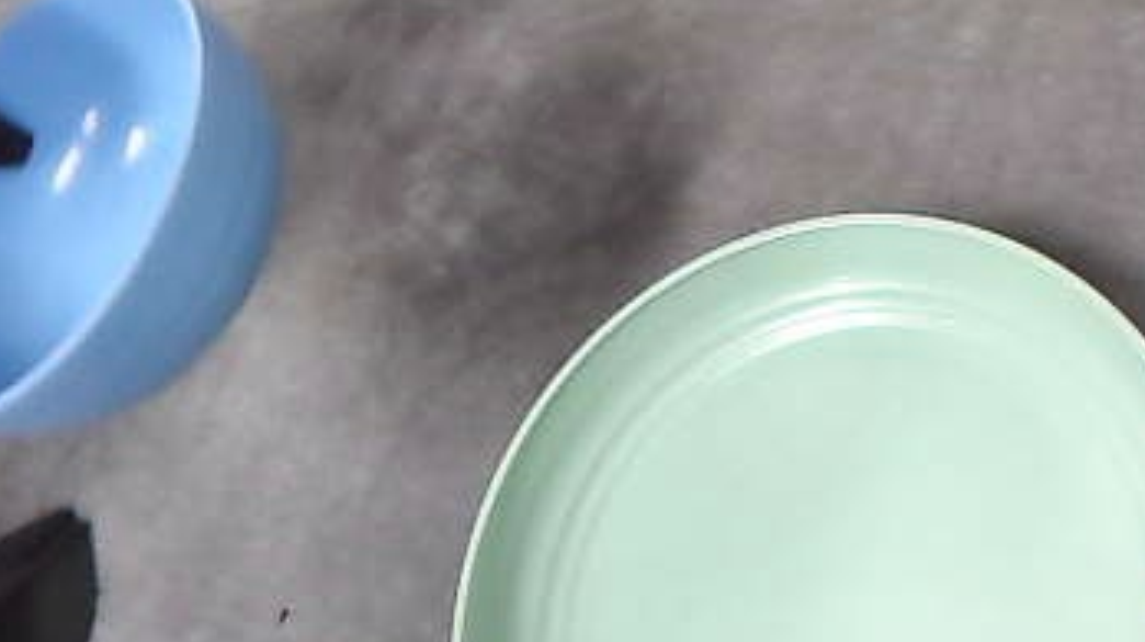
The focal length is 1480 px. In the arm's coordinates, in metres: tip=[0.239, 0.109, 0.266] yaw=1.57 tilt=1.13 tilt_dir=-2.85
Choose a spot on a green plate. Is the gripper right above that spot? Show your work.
Green plate: pixel (843, 614)
Spot straight below the gripper: below the image
Gap right in the image ~ -0.078 m
Gap up in the image ~ 0.095 m
Image right, in the arm's axes = (cos(yaw), sin(yaw)) = (cos(1.57), sin(1.57)) = (0.001, 1.000)
Image up, in the arm's axes = (-sin(yaw), cos(yaw)) = (-1.000, 0.001)
Move = gap right * image right + gap up * image up = -0.078 * (0.001, 1.000) + 0.095 * (-1.000, 0.001) = (-0.095, -0.078) m
New position = tip + move = (0.239, 0.109) + (-0.095, -0.078) = (0.144, 0.031) m
Length of the move = sqrt((-0.095)**2 + (-0.078)**2) = 0.123 m
Lined up (within 0.02 m)? 0.123 >= 0.02, so no
